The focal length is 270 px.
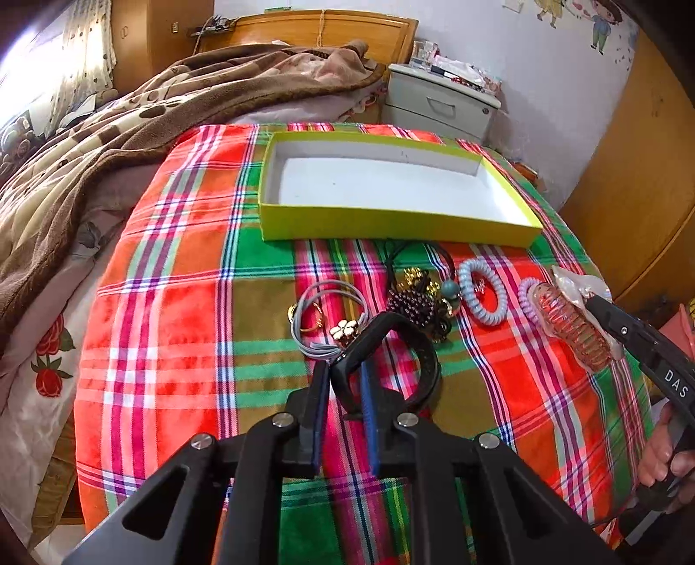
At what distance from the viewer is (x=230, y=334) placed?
0.151 m

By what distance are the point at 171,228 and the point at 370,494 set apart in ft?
0.810

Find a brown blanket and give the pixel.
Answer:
[109, 144]

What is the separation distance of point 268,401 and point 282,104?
0.604m

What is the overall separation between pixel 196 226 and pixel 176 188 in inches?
3.05

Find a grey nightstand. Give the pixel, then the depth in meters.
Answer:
(443,100), 0.681 meters

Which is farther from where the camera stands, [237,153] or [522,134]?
[522,134]

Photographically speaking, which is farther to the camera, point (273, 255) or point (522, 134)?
point (522, 134)

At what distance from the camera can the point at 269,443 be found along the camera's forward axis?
0.218 feet

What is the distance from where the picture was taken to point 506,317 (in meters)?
0.189

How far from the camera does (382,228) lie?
205mm

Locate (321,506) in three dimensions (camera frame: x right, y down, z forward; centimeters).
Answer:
(-1.1, 10.4, 10.4)

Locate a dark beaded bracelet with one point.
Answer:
[410, 306]

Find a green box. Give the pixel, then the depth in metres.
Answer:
(391, 226), 0.203 metres

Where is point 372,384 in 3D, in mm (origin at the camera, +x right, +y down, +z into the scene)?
(11, 33, 100)

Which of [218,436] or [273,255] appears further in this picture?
[273,255]

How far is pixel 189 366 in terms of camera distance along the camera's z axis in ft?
0.444

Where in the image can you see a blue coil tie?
(481, 291)

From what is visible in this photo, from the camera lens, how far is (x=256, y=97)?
44.0 cm

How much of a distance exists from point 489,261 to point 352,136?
20.5 cm

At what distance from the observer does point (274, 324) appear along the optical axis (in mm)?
160

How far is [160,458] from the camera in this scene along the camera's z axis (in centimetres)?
10.1

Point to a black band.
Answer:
(382,330)
